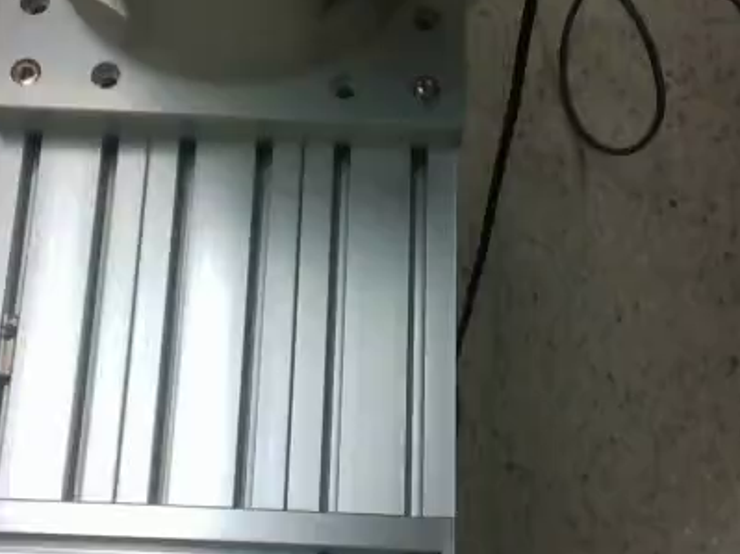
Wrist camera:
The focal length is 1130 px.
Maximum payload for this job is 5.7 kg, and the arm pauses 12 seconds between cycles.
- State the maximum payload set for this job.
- 5.7 kg
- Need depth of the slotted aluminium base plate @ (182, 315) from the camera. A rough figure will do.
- ~413 millimetres.
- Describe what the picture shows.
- A slotted silver metal base with a bolted plate and a round pale fixture at the top sits beside a speckled floor with dark cable on it.
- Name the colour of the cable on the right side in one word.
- Black
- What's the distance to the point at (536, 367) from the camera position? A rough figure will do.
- ~1229 millimetres.
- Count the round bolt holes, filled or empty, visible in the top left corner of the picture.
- Three
